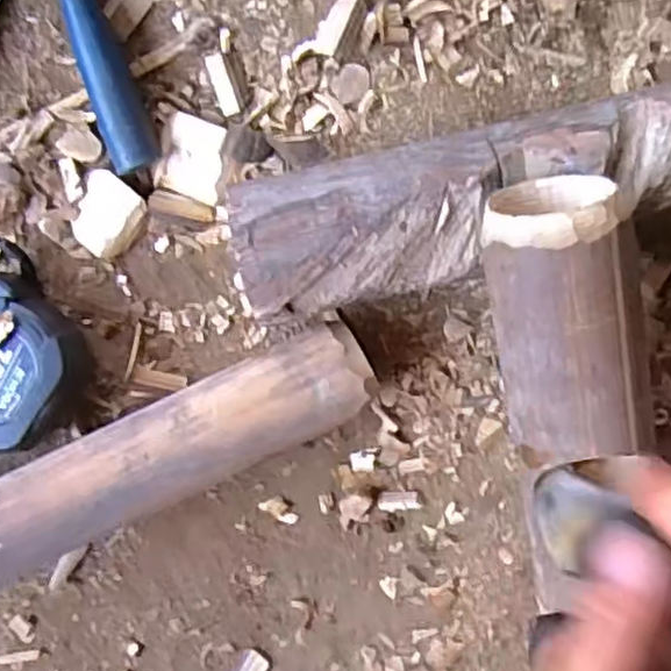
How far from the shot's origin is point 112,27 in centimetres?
39.3

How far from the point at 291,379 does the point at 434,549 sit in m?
0.145

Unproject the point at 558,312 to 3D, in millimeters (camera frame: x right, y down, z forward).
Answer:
(91, -11, 335)

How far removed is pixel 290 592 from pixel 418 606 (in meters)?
0.073

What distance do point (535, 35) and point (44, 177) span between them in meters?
0.279

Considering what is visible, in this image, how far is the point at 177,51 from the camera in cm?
40.3

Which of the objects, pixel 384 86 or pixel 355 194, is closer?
pixel 355 194

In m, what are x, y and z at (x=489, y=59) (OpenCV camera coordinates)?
(0.081, -0.145, 0.407)

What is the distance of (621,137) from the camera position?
376 mm

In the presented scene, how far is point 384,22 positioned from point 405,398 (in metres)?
0.204

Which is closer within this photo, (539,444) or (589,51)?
(539,444)

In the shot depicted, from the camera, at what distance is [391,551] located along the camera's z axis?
466 mm

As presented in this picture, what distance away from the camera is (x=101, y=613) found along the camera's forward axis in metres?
0.472

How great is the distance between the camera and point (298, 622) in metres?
0.470

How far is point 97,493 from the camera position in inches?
14.75

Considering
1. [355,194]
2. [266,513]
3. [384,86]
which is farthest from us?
[266,513]

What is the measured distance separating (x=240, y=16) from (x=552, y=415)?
25.3 cm

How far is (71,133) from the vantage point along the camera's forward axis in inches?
16.14

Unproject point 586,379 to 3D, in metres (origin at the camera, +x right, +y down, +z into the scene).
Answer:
(0.104, 0.017, 0.345)

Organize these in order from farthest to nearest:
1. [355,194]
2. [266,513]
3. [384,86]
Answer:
[266,513] → [384,86] → [355,194]

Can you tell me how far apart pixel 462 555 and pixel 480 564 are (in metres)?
0.012

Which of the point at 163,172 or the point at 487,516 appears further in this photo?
the point at 487,516

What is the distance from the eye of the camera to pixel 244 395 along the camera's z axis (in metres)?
0.386
